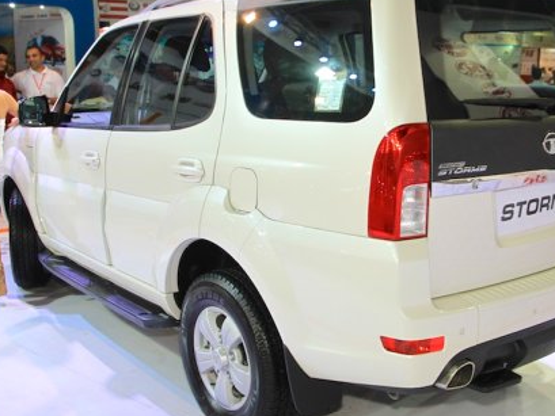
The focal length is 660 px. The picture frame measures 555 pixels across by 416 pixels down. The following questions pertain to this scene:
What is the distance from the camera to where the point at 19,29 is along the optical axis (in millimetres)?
10274

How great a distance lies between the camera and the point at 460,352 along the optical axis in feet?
6.56

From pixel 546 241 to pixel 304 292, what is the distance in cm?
90

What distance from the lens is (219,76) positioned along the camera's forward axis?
2.52m

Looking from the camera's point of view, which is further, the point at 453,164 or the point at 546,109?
the point at 546,109

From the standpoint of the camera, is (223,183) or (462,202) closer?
(462,202)

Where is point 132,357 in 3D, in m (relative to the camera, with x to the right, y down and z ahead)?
(-0.75, 0.78, 3.51)

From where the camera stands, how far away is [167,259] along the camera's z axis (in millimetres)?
2792

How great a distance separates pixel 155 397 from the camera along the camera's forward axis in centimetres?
306

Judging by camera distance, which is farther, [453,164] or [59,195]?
[59,195]

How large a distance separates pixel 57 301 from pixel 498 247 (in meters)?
3.15

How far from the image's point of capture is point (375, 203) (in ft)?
6.29

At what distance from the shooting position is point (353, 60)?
205 cm

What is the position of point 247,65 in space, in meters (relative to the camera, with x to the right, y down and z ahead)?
(-0.11, -0.53, 2.44)

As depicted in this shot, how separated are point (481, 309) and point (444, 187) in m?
0.40

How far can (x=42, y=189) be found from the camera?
12.8 ft

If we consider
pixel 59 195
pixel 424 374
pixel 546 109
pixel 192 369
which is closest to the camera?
pixel 424 374

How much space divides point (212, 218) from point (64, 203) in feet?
4.96

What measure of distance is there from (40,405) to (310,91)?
193cm

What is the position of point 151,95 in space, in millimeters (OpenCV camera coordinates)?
(-556, -502, 2980)

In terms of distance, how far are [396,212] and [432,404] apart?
4.53 ft

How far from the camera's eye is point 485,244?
6.87 feet

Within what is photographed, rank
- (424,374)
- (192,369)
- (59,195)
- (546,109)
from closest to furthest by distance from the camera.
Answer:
(424,374) < (546,109) < (192,369) < (59,195)
